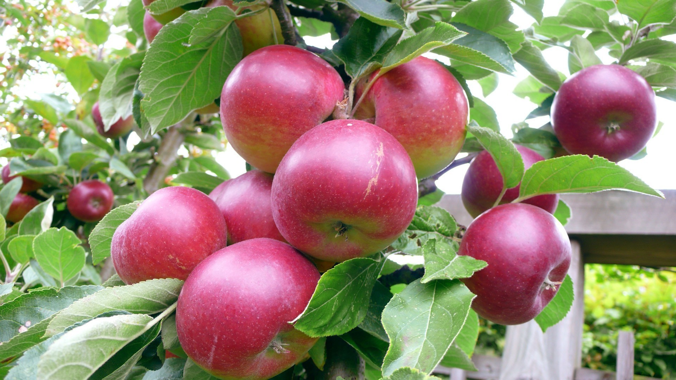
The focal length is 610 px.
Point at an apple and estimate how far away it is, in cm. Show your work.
Position in the image: (343, 191)
Edges: (280, 230), (405, 153)
Size in pixels = sqrt((405 - 280)^2 + (230 - 153)^2) = 147 px
Real size: about 7.5 cm
Depth = focal length * real size / size in pixels = 610 * 7.5 / 147 = 31.1 cm
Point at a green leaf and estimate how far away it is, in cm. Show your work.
Position in the image: (579, 177)
Edges: (524, 176), (660, 192)
Size in pixels = sqrt((660 - 524)^2 + (192 - 176)^2) = 137 px
Real size: about 8.1 cm
Depth = focal length * real size / size in pixels = 610 * 8.1 / 137 = 36.1 cm
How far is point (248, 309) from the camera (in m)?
0.30
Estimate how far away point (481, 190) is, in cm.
44.2
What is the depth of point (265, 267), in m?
0.31
